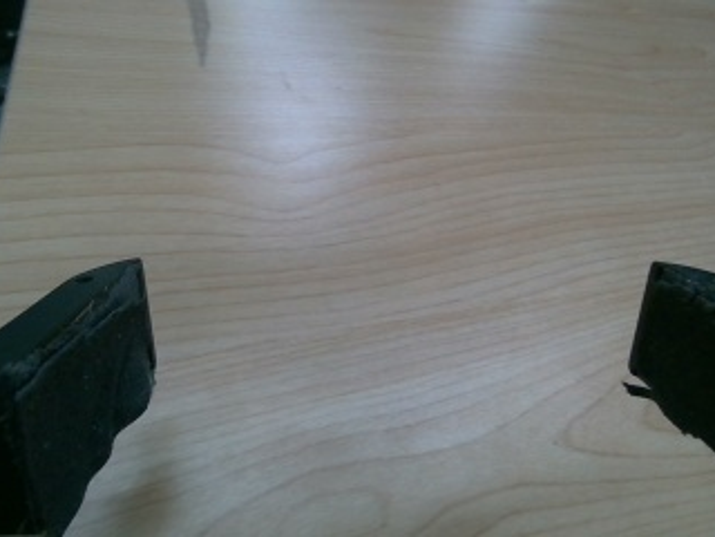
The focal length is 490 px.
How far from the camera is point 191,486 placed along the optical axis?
0.104m

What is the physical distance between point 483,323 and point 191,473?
0.092 m

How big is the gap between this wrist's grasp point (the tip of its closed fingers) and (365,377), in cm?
2.7

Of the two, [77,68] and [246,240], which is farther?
[77,68]

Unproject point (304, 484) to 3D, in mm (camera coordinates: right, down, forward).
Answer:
(-12, 49, 109)

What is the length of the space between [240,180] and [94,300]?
0.340 ft

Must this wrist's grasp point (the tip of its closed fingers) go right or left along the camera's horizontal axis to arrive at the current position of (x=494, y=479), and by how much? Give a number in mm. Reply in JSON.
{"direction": "right", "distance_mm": 28}

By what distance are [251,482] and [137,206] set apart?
91 millimetres

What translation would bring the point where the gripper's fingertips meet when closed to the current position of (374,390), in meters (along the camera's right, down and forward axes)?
(-0.002, 0.024, 0.014)

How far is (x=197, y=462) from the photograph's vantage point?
0.351 feet

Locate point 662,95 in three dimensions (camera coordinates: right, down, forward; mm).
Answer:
(178, -101, 288)

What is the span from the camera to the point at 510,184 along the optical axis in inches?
7.80

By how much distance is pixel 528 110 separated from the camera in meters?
0.241

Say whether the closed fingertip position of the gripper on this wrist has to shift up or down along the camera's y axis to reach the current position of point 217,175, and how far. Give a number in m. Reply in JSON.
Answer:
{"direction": "up", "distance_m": 0.039}

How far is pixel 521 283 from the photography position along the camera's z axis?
0.164m

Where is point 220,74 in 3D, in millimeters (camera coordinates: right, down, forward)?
(-59, -82, 204)

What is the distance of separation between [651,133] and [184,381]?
25.6cm

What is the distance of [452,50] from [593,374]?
0.193 m

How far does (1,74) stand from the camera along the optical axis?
1.034 meters

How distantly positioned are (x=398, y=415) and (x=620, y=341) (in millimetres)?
81

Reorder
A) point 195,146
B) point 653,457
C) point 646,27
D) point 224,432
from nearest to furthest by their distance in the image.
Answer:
point 224,432
point 653,457
point 195,146
point 646,27

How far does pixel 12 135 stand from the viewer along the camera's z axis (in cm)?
15.7

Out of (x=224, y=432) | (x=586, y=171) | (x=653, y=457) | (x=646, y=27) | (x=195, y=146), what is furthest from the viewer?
(x=646, y=27)

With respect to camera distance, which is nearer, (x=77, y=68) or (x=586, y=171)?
(x=77, y=68)

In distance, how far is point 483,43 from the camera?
11.07 inches

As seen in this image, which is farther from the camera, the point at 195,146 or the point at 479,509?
the point at 195,146

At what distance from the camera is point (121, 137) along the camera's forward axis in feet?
0.549
